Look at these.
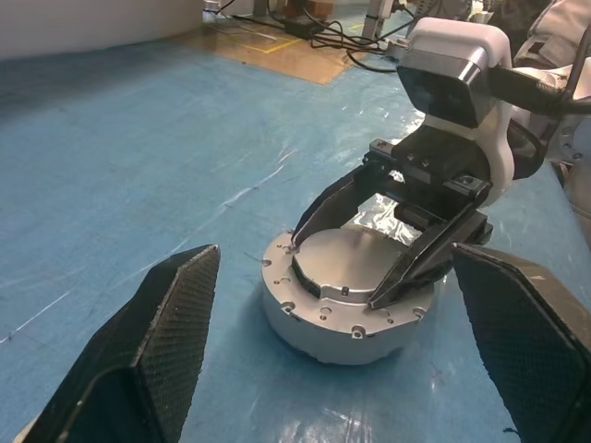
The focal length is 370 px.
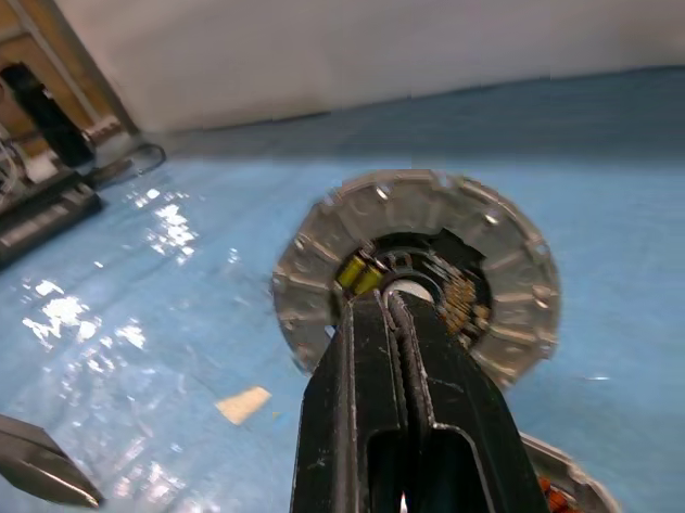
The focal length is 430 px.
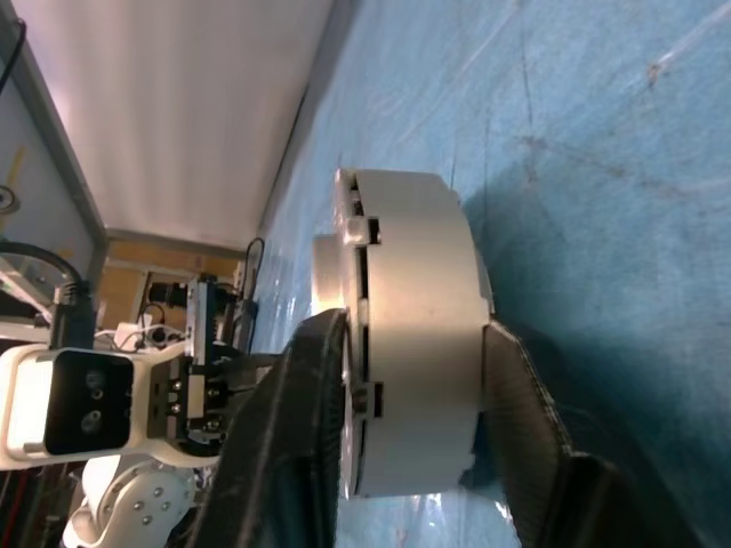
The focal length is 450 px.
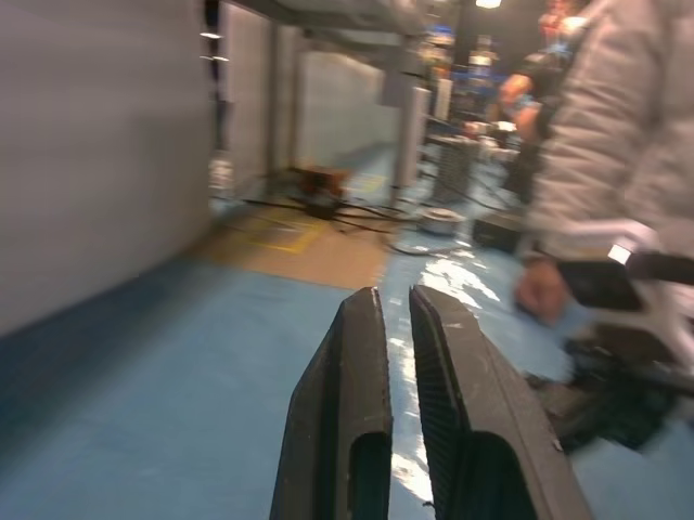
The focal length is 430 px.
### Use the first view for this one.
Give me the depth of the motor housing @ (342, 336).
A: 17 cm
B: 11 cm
A

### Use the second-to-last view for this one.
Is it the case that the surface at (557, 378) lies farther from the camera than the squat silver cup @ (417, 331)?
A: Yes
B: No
B

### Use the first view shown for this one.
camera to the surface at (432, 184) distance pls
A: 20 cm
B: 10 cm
A

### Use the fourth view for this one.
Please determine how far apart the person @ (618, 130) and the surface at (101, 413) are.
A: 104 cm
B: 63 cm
B

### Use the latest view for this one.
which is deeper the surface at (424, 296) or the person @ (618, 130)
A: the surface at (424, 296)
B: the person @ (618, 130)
B

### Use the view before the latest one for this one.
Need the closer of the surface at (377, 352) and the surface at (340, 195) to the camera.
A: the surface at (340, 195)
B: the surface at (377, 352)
B

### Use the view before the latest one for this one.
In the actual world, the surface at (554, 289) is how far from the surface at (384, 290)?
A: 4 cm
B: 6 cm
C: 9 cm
A

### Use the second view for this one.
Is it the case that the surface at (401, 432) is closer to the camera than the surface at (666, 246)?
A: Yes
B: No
A

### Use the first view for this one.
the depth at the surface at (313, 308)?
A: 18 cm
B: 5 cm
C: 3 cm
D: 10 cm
A

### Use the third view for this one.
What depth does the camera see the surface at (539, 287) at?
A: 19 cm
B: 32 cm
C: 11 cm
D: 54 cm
C

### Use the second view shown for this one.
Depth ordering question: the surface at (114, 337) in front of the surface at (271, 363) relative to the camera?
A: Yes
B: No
B

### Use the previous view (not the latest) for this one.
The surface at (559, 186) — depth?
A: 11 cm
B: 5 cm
A

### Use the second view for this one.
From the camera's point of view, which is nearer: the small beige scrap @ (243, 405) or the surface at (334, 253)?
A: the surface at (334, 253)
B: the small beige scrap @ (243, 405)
A

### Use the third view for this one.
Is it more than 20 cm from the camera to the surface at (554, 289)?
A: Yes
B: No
B

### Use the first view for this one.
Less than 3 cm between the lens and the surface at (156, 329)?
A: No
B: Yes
A

